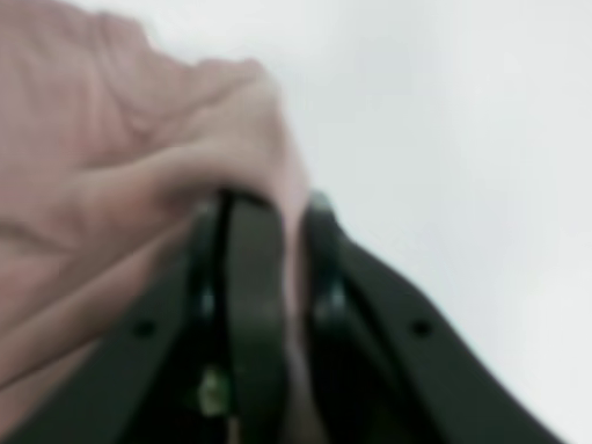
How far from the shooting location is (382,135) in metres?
0.347

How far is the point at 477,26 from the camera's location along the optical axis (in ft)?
1.224

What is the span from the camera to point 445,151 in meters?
0.345

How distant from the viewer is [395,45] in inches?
14.41

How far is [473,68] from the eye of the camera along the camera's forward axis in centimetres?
36.3

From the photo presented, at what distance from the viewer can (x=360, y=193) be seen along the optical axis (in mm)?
335

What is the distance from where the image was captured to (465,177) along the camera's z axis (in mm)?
340

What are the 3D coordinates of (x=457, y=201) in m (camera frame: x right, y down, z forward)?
(0.084, -0.010, 0.336)

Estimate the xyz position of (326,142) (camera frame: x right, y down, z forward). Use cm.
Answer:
(1.6, -4.2, 34.3)

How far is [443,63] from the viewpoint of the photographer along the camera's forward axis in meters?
0.364

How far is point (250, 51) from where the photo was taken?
36.0 cm

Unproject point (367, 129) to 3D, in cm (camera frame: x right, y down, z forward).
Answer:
(3.8, -4.9, 34.7)
